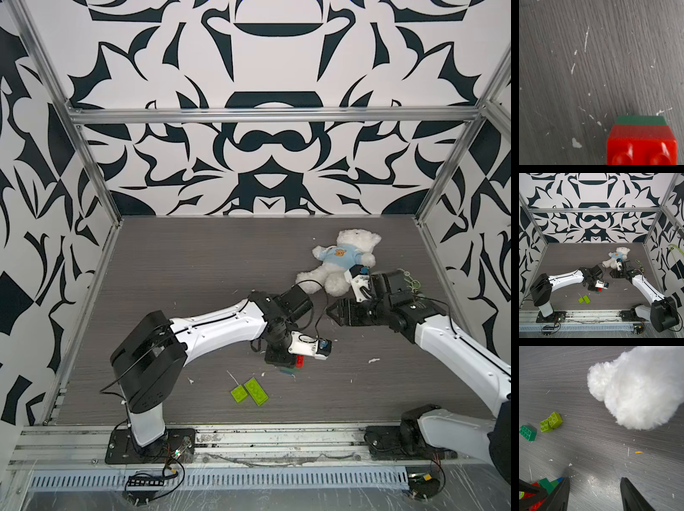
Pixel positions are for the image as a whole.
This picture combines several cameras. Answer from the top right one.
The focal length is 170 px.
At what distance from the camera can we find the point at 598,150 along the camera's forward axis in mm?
163

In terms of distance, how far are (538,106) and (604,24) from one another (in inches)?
3.62

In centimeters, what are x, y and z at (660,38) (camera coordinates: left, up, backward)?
(-5.3, 3.6, -14.3)

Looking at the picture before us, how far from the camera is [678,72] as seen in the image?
0.14 m

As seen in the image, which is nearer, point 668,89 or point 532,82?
point 668,89

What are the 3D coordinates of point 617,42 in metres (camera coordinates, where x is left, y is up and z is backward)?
(-0.016, 0.033, -0.151)

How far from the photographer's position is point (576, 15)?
156 mm

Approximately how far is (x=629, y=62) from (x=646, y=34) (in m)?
0.03

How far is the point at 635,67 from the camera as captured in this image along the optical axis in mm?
149

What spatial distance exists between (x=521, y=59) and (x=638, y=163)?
0.14 meters

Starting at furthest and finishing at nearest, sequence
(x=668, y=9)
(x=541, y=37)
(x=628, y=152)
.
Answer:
(x=541, y=37) → (x=668, y=9) → (x=628, y=152)

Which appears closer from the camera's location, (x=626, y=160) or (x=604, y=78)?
(x=626, y=160)

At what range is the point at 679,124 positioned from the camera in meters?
0.15

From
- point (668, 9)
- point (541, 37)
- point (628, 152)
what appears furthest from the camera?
point (541, 37)

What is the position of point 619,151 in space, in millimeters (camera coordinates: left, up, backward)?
(-8, -26, -70)

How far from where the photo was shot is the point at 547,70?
6.53 inches

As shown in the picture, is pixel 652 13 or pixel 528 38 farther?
pixel 528 38

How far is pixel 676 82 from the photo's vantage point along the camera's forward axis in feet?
0.47

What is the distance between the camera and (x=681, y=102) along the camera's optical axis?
0.14 meters

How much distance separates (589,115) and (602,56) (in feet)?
0.17

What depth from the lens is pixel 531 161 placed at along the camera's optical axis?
0.18m

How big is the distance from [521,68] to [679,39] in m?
0.14
